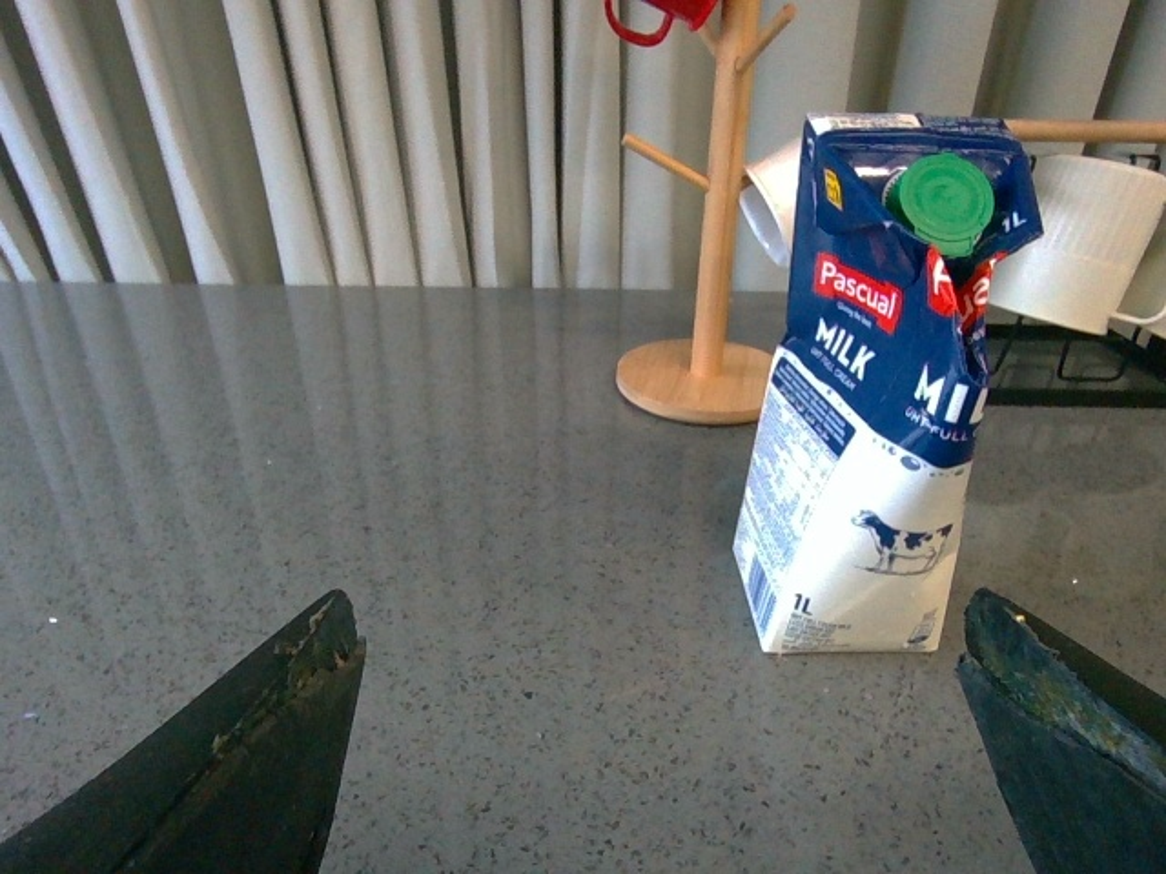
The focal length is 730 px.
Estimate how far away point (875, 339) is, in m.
0.24
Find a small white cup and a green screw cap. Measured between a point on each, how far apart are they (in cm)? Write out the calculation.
Small white cup: pixel (1066, 281), depth ≈ 44.4 cm
Green screw cap: pixel (940, 195), depth ≈ 22.3 cm
Difference across the image ≈ 18.9 cm
Depth difference = 44.4 - 22.3 = 22.1 cm
Distance = sqrt(difference across the image^2 + depth difference^2) = sqrt(18.9^2 + 22.1^2) = 29.1 cm
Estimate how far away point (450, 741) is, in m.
0.26
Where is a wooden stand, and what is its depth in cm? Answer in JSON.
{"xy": [698, 381], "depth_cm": 50.6}
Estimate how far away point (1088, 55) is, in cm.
60.1
